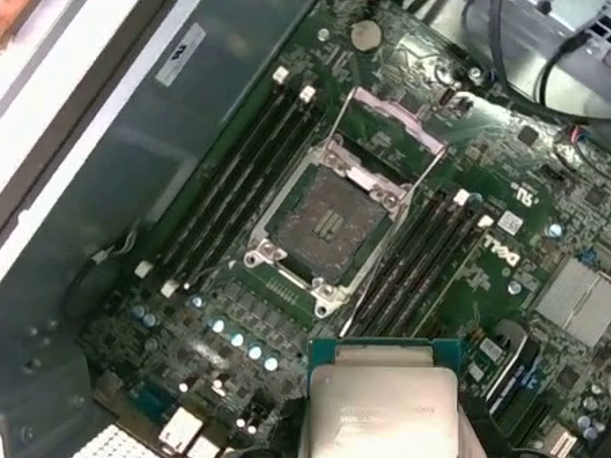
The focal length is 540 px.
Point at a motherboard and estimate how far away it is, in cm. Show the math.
Position in the image: (369, 200)
Opposite edges: (199, 168), (595, 439)
Size in pixels = sqrt((595 - 199)^2 + (439 - 168)^2) = 480 px
Physical size: about 30.3 cm
Distance from the camera = focal length * physical size / size in pixels = 540 * 30.3 / 480 = 34.1 cm
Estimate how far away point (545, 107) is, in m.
0.338
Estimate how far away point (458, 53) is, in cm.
34.4
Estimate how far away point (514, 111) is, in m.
0.347
